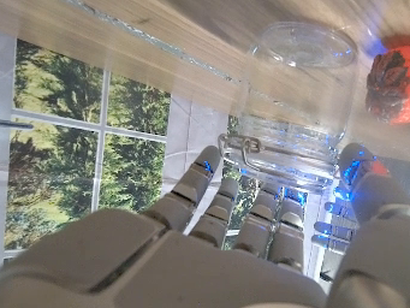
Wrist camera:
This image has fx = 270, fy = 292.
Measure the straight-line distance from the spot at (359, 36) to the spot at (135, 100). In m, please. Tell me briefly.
0.455 m or so.
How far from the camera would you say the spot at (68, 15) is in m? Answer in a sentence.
I'd estimate 0.289 m.
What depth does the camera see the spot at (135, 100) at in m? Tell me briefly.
Close to 0.557 m.
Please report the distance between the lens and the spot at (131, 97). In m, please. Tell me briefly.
Around 0.551 m.
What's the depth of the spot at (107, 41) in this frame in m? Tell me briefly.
About 0.334 m from the camera.
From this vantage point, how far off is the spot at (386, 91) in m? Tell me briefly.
0.146 m.
